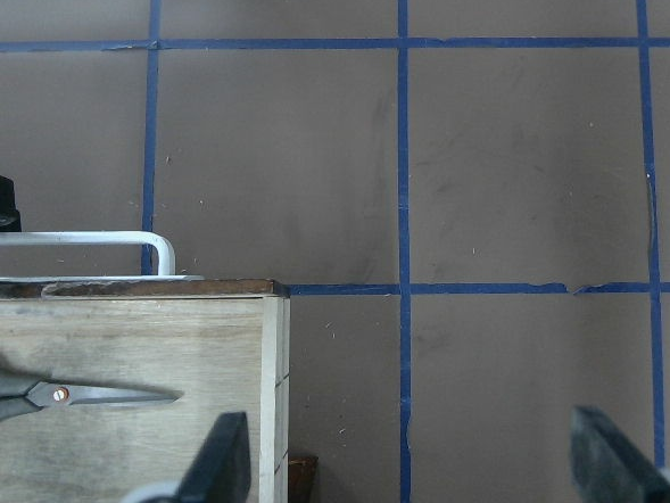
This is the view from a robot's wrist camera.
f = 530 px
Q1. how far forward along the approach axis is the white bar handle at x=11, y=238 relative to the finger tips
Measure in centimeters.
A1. 19.5 centimeters ahead.

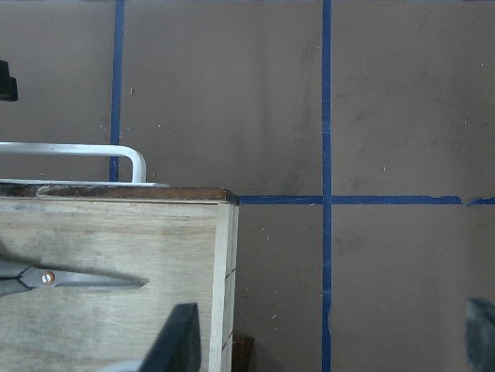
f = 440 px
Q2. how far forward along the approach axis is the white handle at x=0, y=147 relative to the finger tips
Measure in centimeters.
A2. 19.4 centimeters ahead.

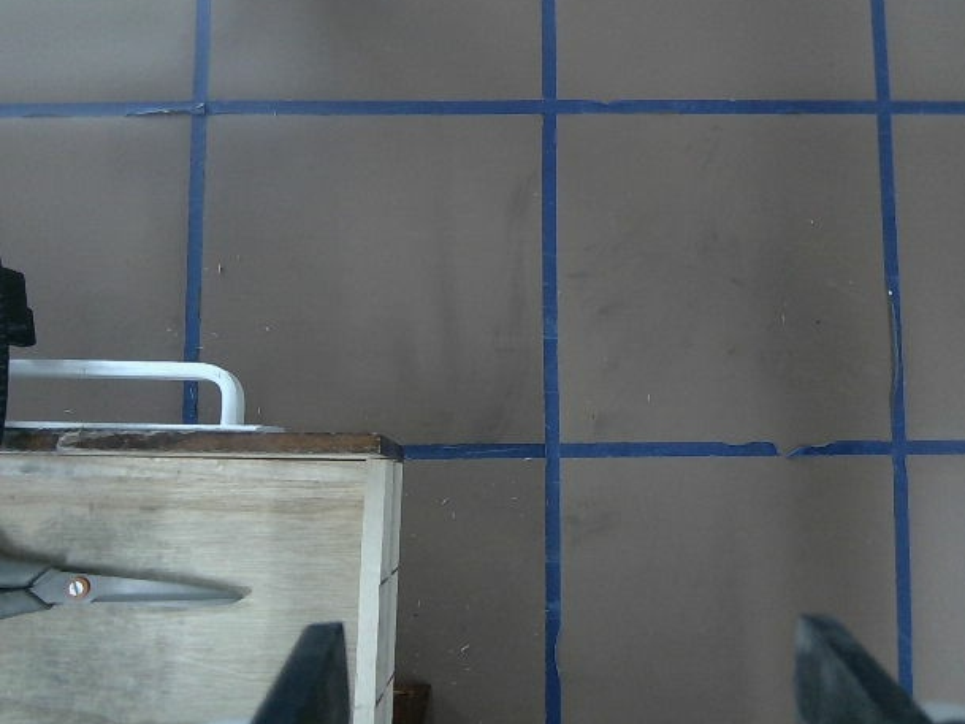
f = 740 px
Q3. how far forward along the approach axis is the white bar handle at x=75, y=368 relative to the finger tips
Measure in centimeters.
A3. 19.2 centimeters ahead.

